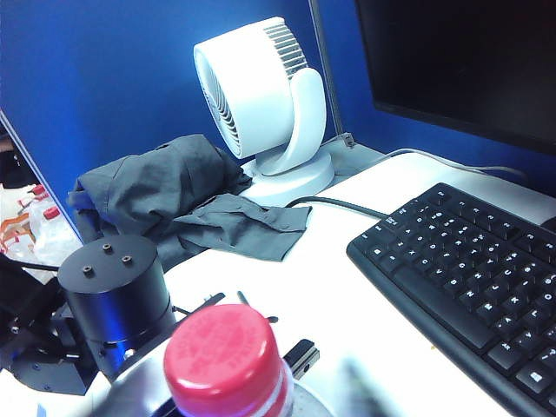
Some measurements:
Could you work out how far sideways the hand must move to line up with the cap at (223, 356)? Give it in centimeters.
Left 0.8 cm
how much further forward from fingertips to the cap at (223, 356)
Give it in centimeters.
0.9 cm
